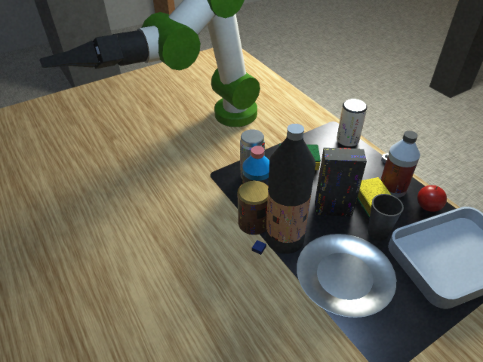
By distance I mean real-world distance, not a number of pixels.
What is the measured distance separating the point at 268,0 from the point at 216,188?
317.7 cm

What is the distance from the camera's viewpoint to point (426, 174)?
6.749 feet

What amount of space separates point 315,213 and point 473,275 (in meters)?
0.357

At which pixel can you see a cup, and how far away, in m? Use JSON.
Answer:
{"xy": [382, 221], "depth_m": 0.888}

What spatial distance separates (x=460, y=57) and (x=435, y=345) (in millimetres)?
2125

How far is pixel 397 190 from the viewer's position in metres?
1.020

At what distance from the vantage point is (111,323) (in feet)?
2.631

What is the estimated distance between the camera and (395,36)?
3.189m

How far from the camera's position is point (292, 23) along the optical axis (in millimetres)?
3382

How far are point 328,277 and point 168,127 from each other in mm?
678

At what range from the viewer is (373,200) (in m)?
0.900

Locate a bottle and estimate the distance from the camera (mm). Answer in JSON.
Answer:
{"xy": [289, 192], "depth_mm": 783}

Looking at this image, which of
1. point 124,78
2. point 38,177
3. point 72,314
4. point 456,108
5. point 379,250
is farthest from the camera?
point 456,108

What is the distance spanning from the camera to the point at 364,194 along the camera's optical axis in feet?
3.275

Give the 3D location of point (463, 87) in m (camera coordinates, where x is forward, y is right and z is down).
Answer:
(2.550, 1.368, -0.581)

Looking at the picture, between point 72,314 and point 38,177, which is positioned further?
point 38,177

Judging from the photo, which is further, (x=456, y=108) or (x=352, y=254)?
(x=456, y=108)

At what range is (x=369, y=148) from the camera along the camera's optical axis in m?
1.177

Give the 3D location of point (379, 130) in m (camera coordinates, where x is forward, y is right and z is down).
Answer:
(2.327, 0.776, -0.287)
